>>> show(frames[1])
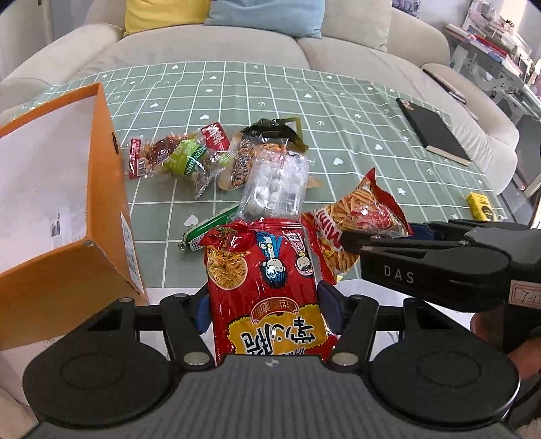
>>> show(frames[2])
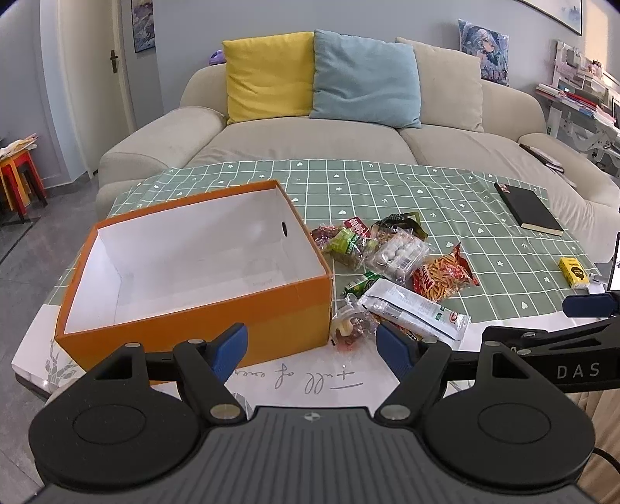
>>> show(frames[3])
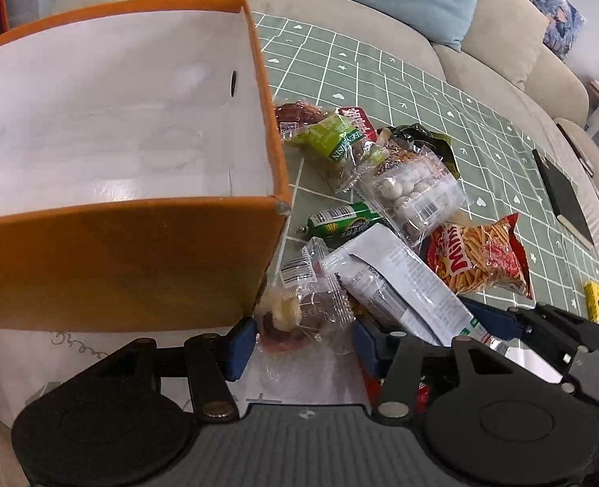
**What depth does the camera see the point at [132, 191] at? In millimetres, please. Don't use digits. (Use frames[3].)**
One hundred ninety-nine millimetres

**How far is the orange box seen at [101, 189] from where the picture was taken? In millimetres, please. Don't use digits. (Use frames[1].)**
One hundred forty-eight millimetres

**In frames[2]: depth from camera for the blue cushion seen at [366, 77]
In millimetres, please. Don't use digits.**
Nine hundred seventy-three millimetres

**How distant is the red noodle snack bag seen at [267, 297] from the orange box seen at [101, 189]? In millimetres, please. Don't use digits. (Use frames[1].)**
One hundred thirty-five millimetres

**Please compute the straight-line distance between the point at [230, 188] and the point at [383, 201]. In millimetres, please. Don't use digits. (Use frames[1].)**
One hundred sixty-seven millimetres

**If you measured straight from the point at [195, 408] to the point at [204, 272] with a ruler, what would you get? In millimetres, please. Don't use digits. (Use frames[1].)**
One hundred ninety millimetres

